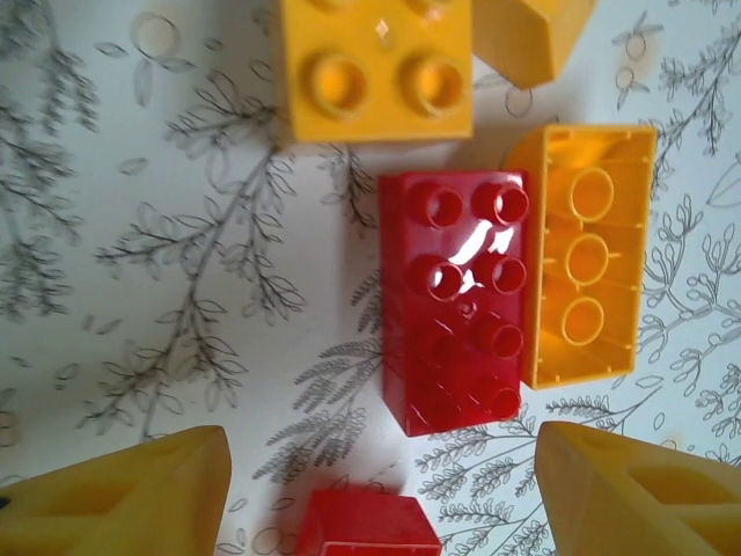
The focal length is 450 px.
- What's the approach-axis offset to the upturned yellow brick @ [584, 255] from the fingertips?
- approximately 3.5 centimeters
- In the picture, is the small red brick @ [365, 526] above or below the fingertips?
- below
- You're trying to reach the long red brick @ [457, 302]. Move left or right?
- right
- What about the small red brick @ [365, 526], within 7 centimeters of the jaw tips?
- yes
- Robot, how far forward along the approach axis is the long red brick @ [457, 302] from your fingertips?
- approximately 2.3 centimeters
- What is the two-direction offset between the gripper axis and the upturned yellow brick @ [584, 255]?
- right 5.1 centimeters, then up 2.8 centimeters
